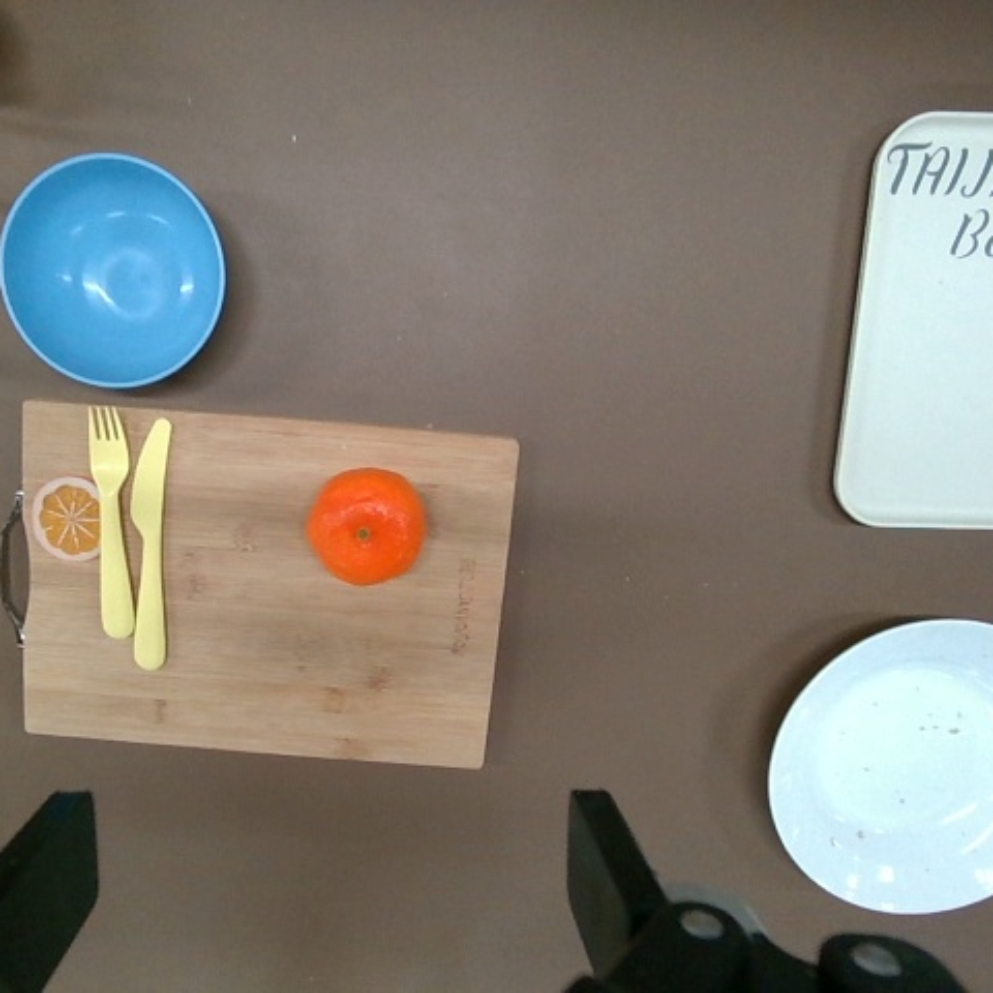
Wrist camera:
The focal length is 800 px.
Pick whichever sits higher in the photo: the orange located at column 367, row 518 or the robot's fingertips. The orange located at column 367, row 518.
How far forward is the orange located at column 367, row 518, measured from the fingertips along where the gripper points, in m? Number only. 0.322
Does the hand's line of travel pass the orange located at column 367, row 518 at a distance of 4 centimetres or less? Yes.
